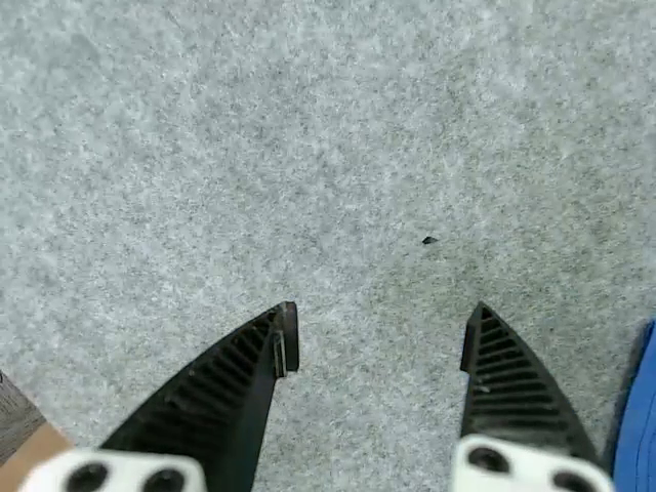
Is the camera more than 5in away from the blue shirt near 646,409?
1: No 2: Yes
2
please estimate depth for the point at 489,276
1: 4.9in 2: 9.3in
2
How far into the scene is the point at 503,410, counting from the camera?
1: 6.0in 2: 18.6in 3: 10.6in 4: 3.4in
4
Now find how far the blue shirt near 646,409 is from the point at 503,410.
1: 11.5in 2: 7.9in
2
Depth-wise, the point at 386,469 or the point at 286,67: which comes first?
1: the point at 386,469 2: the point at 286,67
2
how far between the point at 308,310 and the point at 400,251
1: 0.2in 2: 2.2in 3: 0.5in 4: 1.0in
2
